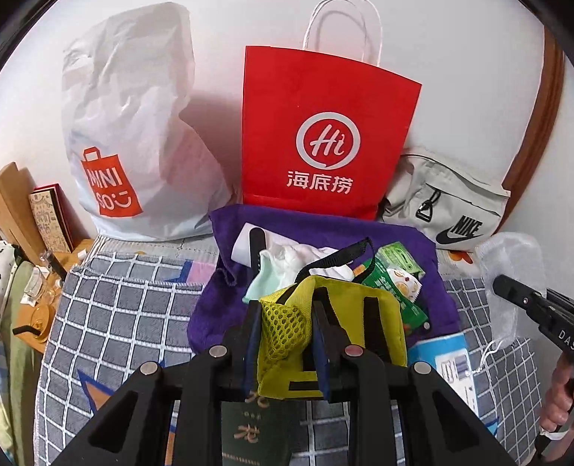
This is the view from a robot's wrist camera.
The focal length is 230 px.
closer to viewer point x=257, y=310 vs point x=171, y=253 - point x=257, y=310
closer one (point x=198, y=258, point x=386, y=369) - point x=386, y=369
closest to lens, point x=130, y=229 or point x=124, y=172 - point x=124, y=172
point x=461, y=293 depth value - 32.2 centimeters
